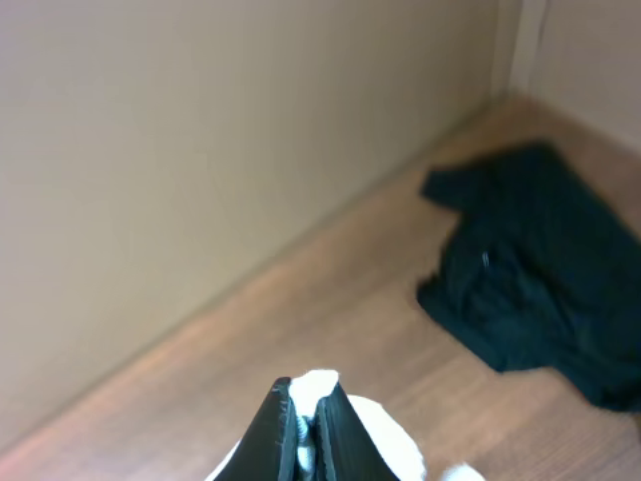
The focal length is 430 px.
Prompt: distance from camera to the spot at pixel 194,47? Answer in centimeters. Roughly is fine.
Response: I'd say 35 centimeters.

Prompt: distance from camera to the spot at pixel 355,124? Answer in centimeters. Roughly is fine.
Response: Estimated at 52 centimeters.

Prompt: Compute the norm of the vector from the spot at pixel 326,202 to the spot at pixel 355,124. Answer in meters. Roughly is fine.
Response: I'd say 0.12 meters.

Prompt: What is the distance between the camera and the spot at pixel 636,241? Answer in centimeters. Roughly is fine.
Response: Maybe 46 centimeters.

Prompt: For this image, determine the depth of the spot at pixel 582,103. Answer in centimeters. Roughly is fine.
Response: I'd say 55 centimeters.

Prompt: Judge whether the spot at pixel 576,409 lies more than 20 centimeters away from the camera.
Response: Yes

